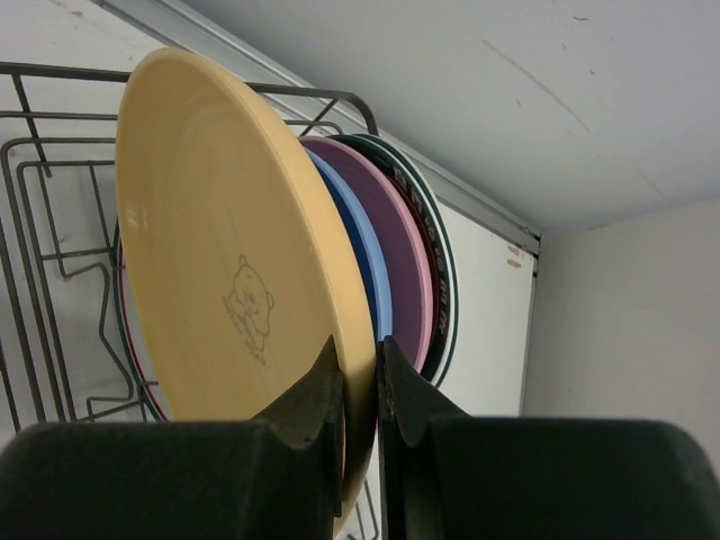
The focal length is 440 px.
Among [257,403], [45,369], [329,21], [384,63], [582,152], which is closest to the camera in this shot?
[257,403]

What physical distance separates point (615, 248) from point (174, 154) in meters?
0.617

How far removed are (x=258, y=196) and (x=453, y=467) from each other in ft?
0.454

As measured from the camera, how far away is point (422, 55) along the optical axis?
41.8 centimetres

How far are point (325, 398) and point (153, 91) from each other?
14.4 centimetres

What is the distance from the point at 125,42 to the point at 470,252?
0.417 meters

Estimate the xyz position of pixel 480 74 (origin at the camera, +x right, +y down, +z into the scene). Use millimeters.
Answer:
(113, -194, 430)

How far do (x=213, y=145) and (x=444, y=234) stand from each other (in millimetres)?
127

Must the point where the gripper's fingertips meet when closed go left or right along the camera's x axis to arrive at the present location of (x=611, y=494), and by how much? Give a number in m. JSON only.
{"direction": "right", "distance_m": 0.019}

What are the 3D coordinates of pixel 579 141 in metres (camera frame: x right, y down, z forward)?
(0.243, -0.150, 0.498)

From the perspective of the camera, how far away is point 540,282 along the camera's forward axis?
2.210 feet

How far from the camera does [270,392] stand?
0.190 metres

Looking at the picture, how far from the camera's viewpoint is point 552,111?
18.20 inches

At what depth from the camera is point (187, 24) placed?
1.239ft

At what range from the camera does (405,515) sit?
0.056m

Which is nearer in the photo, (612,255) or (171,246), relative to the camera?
(171,246)

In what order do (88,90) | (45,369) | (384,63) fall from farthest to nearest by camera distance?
(384,63), (88,90), (45,369)

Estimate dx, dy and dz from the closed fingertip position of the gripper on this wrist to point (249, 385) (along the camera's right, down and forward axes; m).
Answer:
(-0.052, 0.028, 0.055)

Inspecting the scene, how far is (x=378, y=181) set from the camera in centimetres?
23.9

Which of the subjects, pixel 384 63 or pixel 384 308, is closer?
pixel 384 308

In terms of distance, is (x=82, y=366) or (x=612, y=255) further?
(x=612, y=255)

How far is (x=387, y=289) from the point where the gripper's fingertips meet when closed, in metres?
0.078

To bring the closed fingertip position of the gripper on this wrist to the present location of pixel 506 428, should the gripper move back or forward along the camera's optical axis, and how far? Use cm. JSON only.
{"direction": "back", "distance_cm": 11.5}

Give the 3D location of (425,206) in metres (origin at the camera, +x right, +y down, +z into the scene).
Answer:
(0.033, -0.036, 0.241)

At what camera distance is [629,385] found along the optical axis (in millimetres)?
554

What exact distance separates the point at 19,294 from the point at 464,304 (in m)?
0.431

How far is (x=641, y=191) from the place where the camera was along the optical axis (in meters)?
0.562
